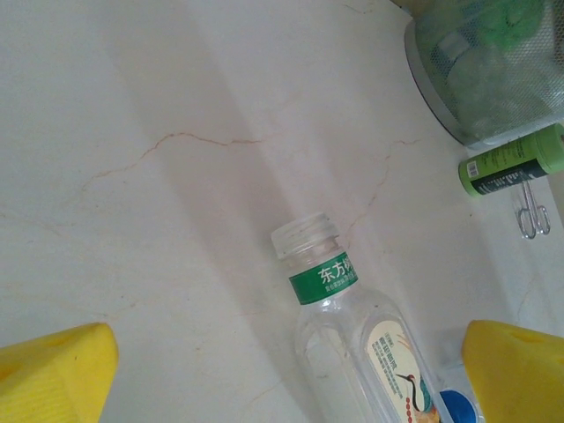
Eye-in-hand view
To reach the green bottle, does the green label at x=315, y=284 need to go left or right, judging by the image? right
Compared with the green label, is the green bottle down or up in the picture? up
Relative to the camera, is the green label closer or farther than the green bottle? closer
